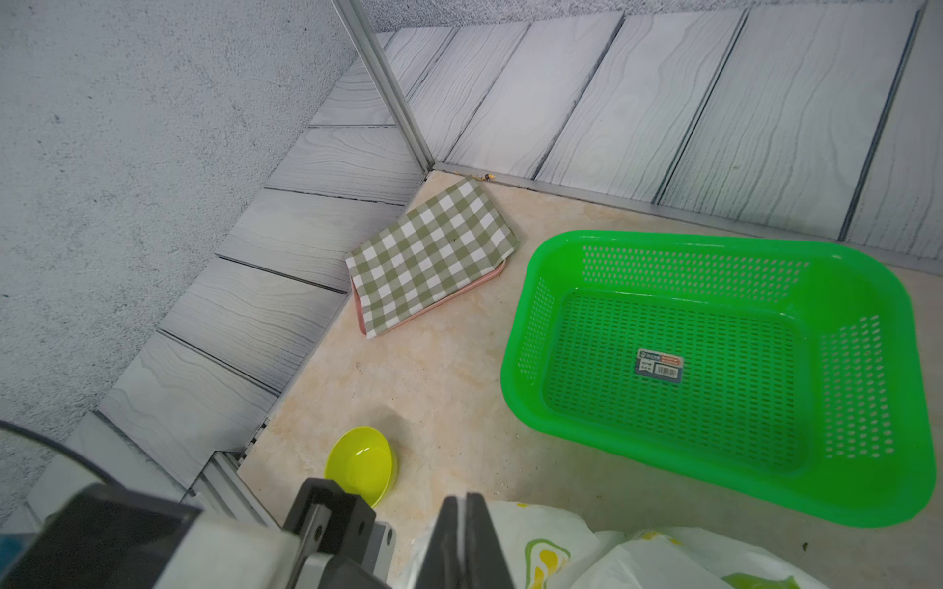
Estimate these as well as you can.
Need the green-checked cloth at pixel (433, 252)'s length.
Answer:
Estimated 30.8cm.
